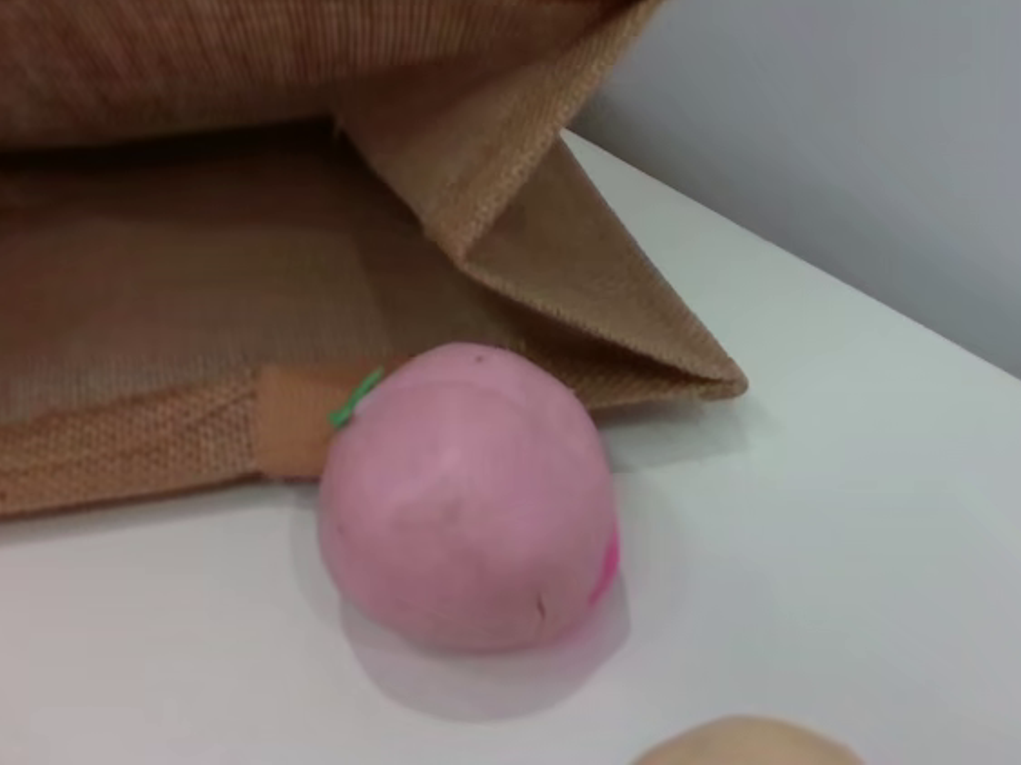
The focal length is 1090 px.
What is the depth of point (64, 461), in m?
0.263
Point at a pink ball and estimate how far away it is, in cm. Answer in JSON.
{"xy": [470, 503], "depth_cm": 20.9}
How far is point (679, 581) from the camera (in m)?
0.245
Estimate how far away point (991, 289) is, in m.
0.345
